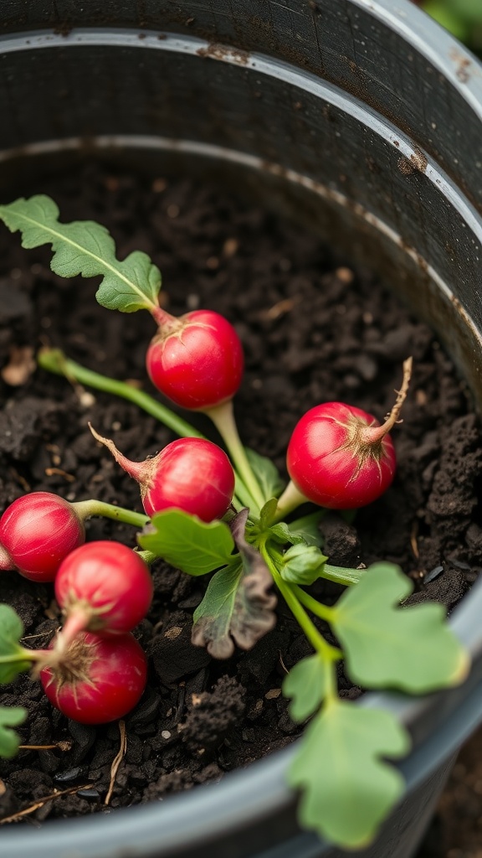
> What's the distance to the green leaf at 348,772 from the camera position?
284mm
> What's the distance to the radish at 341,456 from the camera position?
361mm
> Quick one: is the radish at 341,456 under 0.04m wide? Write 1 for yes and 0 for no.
1
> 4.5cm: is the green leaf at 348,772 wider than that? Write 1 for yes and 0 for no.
0
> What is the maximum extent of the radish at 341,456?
53mm
